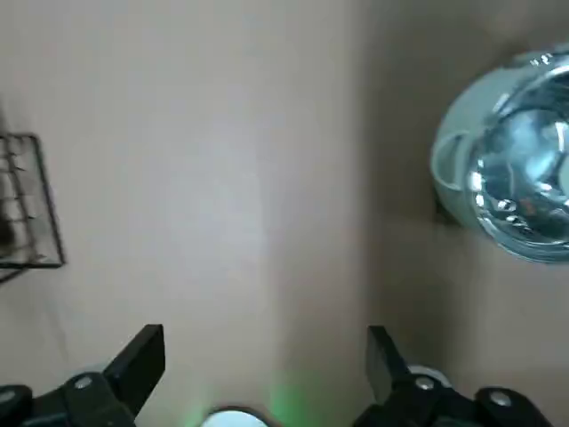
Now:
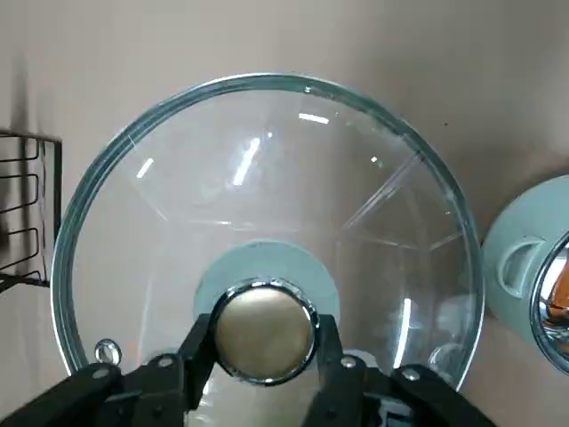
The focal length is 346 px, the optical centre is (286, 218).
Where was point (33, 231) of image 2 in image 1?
[31, 220]
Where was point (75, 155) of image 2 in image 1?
[51, 145]
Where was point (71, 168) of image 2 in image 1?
[51, 157]
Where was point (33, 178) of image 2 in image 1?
[20, 172]
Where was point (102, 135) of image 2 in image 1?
[70, 122]
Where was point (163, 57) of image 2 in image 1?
[105, 39]
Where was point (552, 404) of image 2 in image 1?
[535, 300]
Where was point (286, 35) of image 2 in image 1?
out of view
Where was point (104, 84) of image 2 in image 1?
[61, 75]
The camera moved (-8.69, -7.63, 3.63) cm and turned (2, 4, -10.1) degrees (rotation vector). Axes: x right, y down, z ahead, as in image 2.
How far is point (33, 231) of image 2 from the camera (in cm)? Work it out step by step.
Same point in image 1: (31, 220)
Lens distortion: small
With the camera's turn undone = (31, 220) rotated by (-2, -4, 10.1) degrees = (-5, 183)
Parallax in y = 183 − 231 = -48 px
Pixels from centre = 183 − 218 = -35 px
Depth = (focal length × move down − pixels from centre × move ahead) ÷ parallax = (346 × (-7.63) − (-35) × 3.63) ÷ (-48) = (-2639.98 − (-127.05)) ÷ (-48) = -2512.93 ÷ (-48) = 52.4 cm
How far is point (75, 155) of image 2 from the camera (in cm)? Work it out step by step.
Same point in image 1: (51, 145)
Lens distortion: small
With the camera's turn undone = (51, 145) rotated by (-2, -4, 10.1) degrees = (33, 110)
Parallax in y = 110 − 155 = -45 px
Pixels from centre = 110 − 218 = -108 px
Depth = (focal length × move down − pixels from centre × move ahead) ÷ parallax = (346 × (-7.63) − (-108) × 3.63) ÷ (-45) = (-2639.98 − (-392.04)) ÷ (-45) = -2247.94 ÷ (-45) = 50.0 cm
